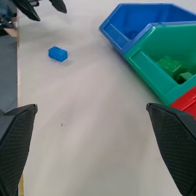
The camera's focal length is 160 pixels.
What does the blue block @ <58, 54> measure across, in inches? 1 inch
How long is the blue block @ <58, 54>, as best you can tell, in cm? 4 centimeters
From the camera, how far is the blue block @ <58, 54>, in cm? 29 centimeters
